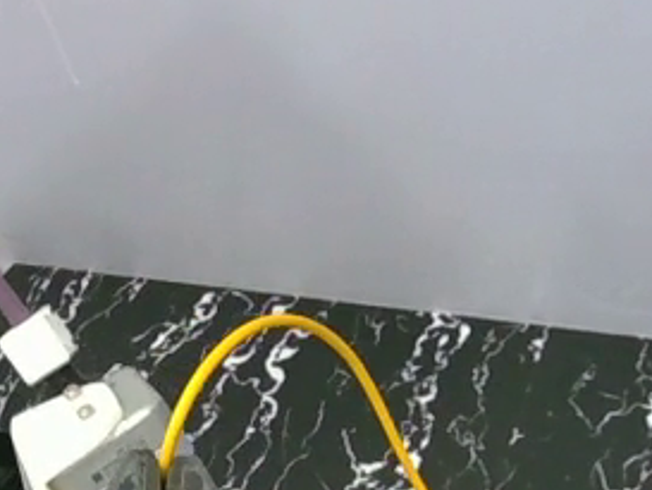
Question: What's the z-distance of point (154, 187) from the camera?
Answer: about 35.6 in

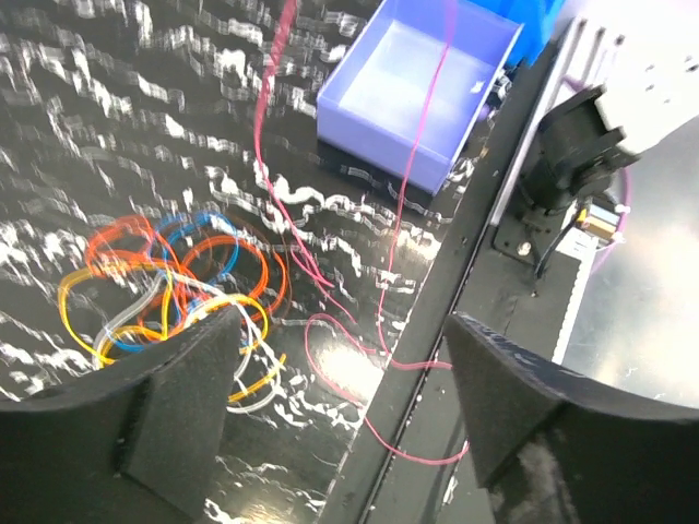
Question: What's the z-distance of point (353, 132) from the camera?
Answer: about 19.2 in

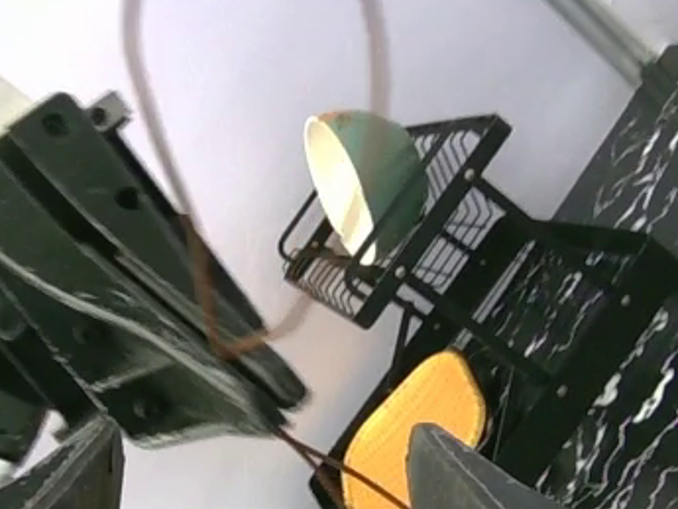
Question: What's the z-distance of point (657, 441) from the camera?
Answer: about 25.1 in

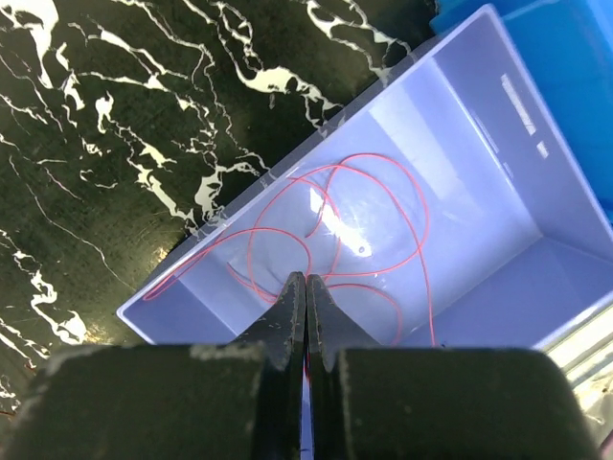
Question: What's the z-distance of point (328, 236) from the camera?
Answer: about 10.0 in

